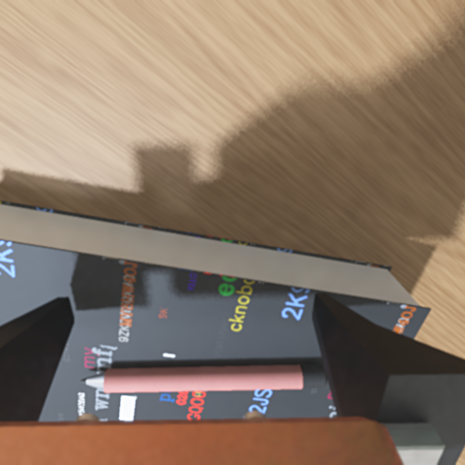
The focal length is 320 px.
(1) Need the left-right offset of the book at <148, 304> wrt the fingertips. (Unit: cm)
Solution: Left by 2 cm
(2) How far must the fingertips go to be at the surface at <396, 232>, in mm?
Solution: 101 mm
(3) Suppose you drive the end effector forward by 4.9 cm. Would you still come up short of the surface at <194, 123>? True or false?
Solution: False
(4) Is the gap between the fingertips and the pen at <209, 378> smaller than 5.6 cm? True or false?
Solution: True
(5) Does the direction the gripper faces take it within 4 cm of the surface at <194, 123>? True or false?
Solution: False
